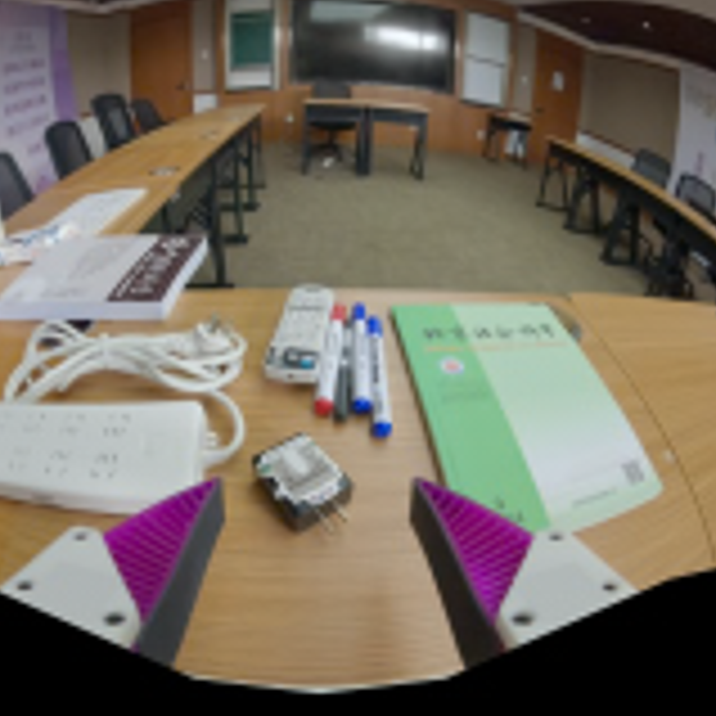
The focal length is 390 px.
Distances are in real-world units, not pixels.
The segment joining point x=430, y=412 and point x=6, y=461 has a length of 35 centimetres.
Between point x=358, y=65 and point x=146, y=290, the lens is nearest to point x=146, y=290.
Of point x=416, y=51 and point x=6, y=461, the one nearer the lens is point x=6, y=461.
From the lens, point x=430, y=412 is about 32 centimetres away.
